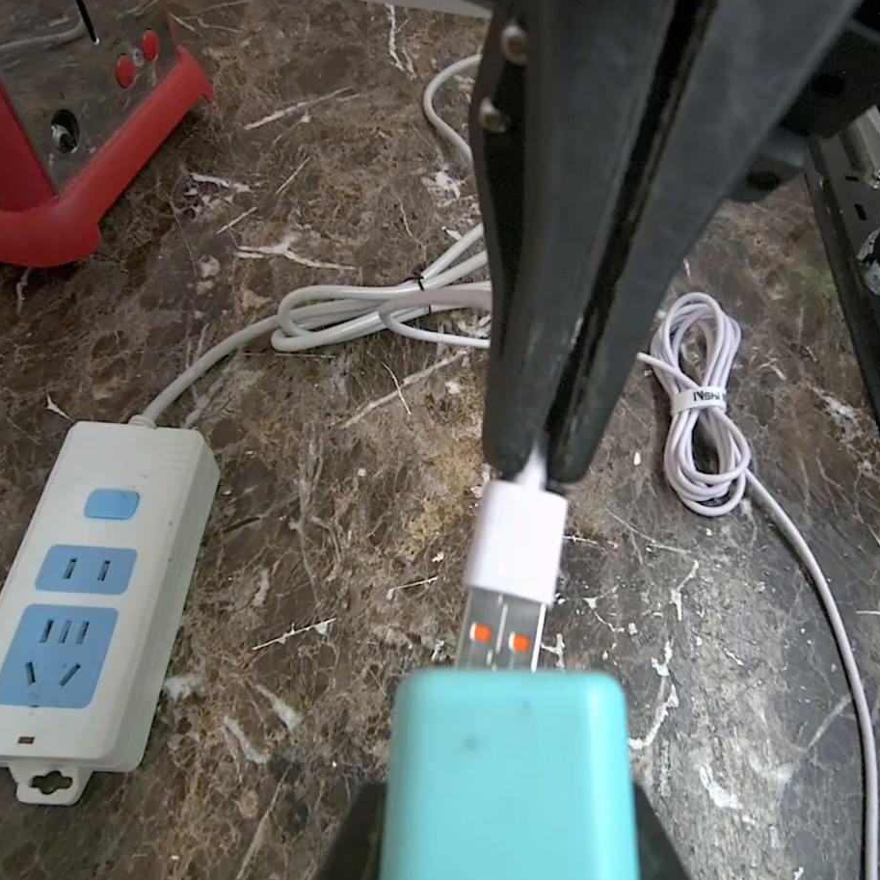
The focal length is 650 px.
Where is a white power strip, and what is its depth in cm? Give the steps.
Position in the image: (59, 689)
Endpoints: (10, 574), (172, 643)
Apparent size = sqrt((172 - 10)^2 + (643 - 574)^2) = 176 px
True size: about 6.5 cm
Depth = focal length * true size / apparent size = 650 * 6.5 / 176 = 24.0 cm
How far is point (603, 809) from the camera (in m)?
0.066
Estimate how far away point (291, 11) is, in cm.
52.5
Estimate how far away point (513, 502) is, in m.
0.101
